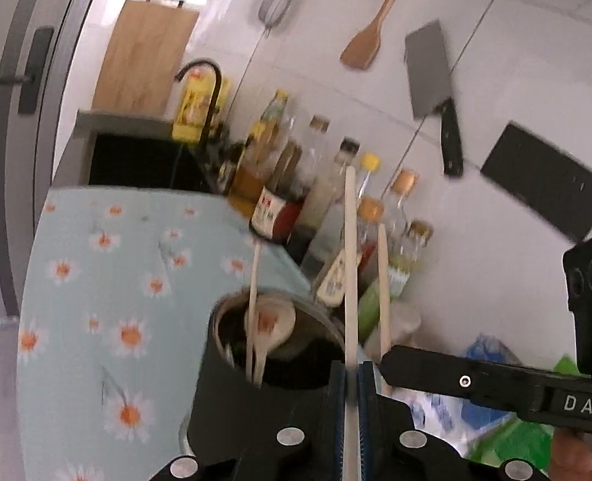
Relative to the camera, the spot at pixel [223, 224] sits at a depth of 671 millimeters.
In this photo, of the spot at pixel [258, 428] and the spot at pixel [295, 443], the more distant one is the spot at pixel [258, 428].
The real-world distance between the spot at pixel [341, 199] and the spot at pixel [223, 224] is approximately 244 millimeters.
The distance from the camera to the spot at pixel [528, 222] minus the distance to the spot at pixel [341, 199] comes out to -214 millimeters.
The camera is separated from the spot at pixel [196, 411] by 232 millimeters.
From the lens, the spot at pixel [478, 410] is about 326 millimeters away.
